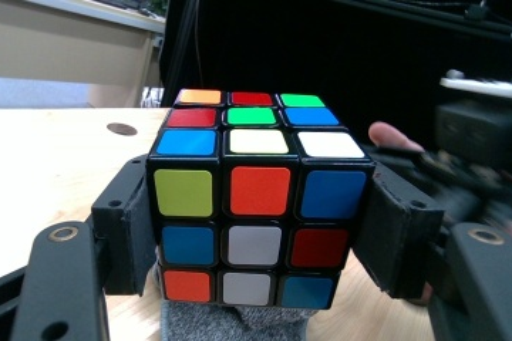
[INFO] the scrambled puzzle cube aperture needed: 2 inches
